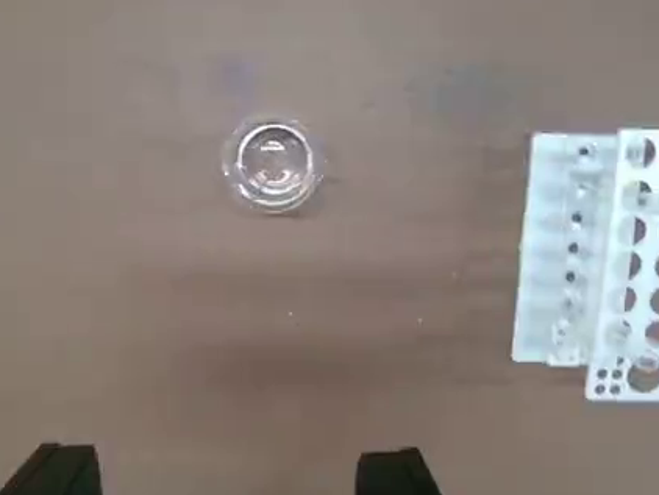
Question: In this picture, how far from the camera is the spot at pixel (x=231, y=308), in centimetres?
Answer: 59 cm.

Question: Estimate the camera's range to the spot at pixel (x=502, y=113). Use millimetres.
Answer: 576 mm.

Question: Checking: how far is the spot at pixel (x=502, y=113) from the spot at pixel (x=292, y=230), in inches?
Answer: 9 in.

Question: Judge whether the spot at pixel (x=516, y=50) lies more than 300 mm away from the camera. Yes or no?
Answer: Yes.

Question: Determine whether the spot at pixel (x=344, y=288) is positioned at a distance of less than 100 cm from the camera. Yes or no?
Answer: Yes.

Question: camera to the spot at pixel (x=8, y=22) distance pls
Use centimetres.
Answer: 54 cm.

